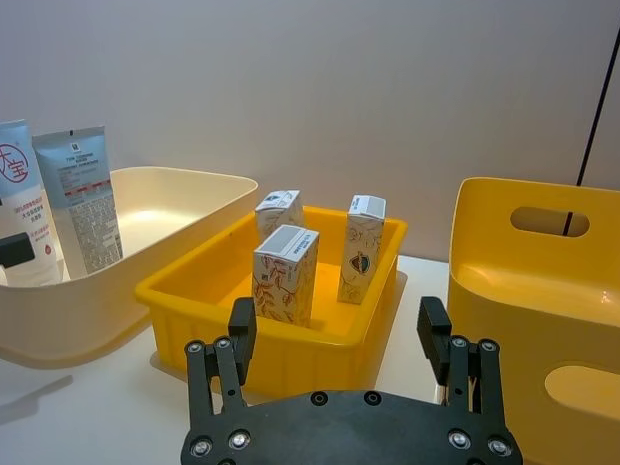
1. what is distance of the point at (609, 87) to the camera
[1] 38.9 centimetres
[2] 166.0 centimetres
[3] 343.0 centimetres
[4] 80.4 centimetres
[1] 38.9 centimetres
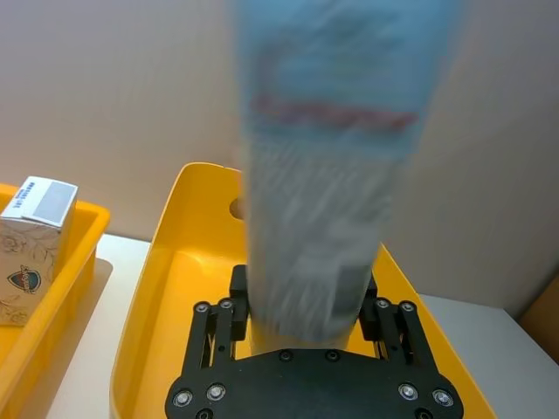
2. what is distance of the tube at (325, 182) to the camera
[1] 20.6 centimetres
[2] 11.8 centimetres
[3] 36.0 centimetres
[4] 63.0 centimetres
[2] 11.8 centimetres
